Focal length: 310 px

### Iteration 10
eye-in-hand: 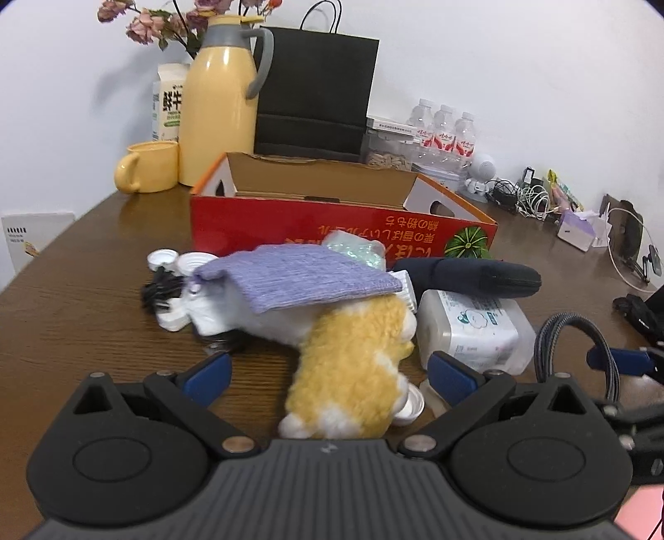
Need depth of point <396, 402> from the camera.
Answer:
roughly 133mm

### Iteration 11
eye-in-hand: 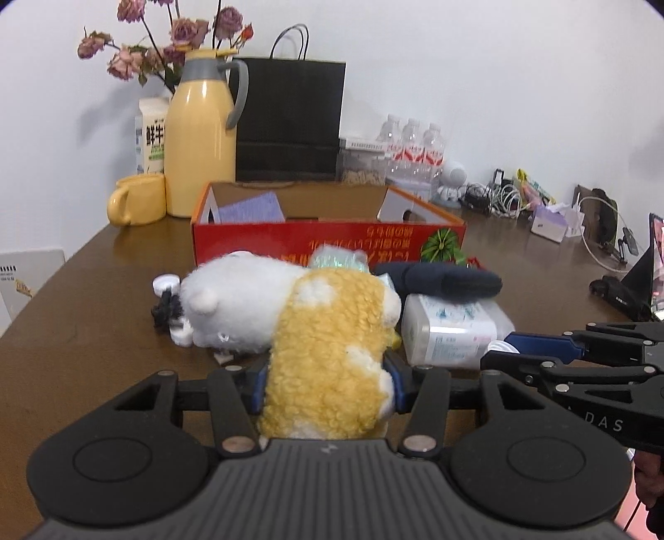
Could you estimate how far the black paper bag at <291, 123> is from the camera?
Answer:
roughly 609mm
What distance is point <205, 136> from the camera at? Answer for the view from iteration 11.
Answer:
roughly 456mm
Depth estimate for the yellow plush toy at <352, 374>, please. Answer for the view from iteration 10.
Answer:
roughly 135mm

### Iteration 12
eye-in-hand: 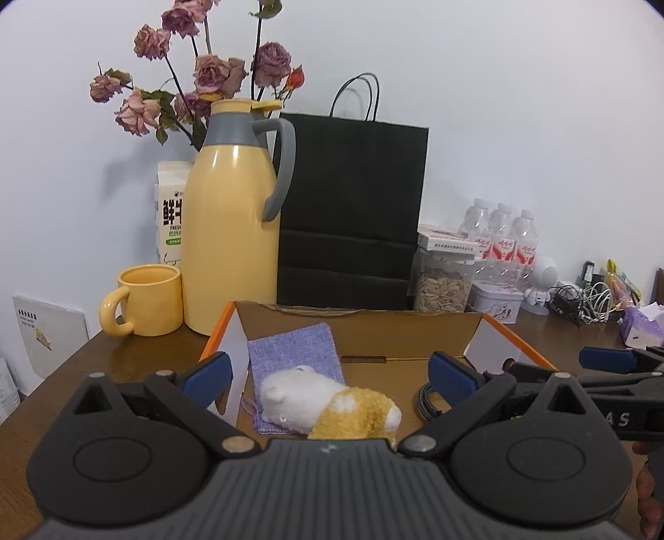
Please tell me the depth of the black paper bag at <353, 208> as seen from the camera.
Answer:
roughly 498mm
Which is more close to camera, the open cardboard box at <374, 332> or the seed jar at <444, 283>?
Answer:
the open cardboard box
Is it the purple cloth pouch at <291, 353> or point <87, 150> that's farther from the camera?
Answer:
point <87, 150>
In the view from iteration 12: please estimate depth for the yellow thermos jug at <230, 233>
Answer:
roughly 358mm
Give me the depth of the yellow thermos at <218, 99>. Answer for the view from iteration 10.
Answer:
roughly 411mm
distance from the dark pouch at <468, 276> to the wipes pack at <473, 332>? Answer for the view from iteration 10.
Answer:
roughly 43mm
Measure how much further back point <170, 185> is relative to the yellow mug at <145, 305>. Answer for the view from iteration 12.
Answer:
roughly 62mm
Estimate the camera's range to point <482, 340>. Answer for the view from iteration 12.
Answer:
roughly 368mm
